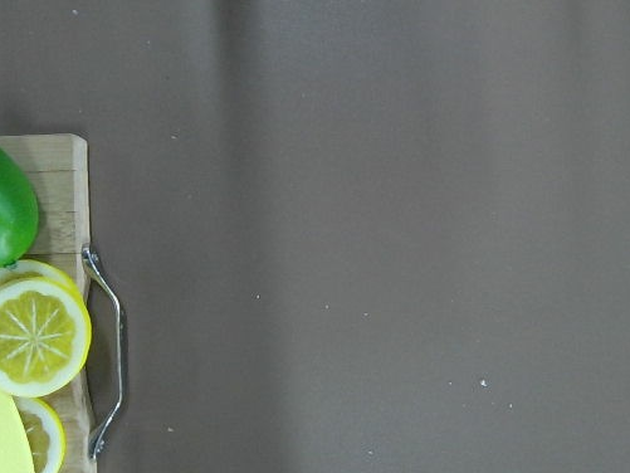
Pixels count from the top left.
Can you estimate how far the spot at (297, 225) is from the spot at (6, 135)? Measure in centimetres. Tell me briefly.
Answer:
Straight line: 17.4cm.
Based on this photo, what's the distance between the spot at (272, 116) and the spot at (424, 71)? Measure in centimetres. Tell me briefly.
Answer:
Looks like 9.1cm.
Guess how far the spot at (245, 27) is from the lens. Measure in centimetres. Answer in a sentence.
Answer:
The depth is 33.5cm.
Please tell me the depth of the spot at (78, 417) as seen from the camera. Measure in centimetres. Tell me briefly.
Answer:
32.0cm from the camera.
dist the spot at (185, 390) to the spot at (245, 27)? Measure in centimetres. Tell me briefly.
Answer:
About 21.0cm apart.
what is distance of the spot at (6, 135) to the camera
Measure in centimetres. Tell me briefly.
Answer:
About 34.0cm.
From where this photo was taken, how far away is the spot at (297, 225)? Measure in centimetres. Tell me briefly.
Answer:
Close to 33.2cm.
